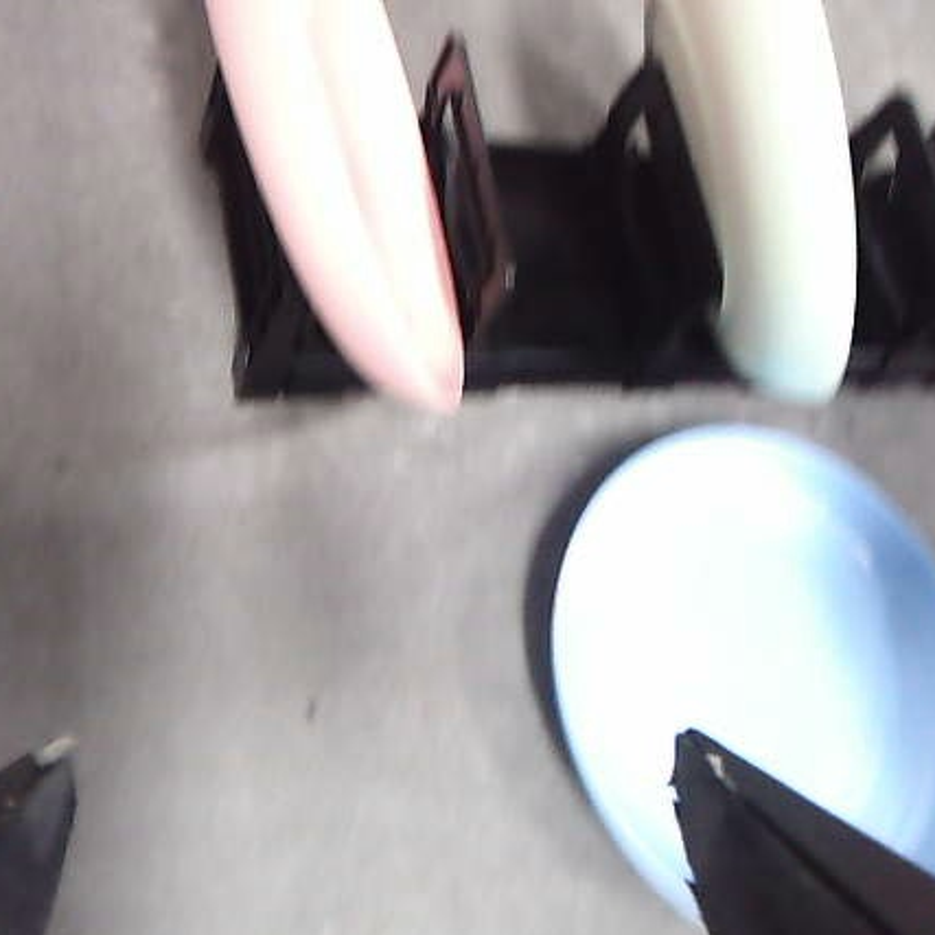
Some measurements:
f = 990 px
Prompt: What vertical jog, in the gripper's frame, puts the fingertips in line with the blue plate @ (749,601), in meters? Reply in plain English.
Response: The up/down offset of the blue plate @ (749,601) from the tool axis, in gripper coordinates, is 0.106 m down.

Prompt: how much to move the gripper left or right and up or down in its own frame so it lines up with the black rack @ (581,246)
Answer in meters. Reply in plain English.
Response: The alignment correction needed for the black rack @ (581,246) in the gripper's frame is 0.090 m to the right and 0.033 m up.

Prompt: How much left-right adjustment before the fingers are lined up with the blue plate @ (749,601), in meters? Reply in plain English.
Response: I need to move sideways to line up with the blue plate @ (749,601), and the move is 0.158 m to the right.

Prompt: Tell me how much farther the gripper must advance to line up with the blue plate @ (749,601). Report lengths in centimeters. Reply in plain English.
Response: Ignoring sideways offset, the blue plate @ (749,601) is ahead of the fingertips along the approach axis by 28.0 cm.

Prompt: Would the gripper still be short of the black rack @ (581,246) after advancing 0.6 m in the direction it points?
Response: no

